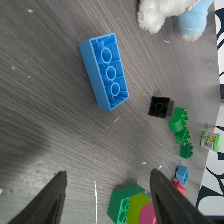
The physical width of the long blue brick at x=104, y=71 comes out to 3.6 centimetres.
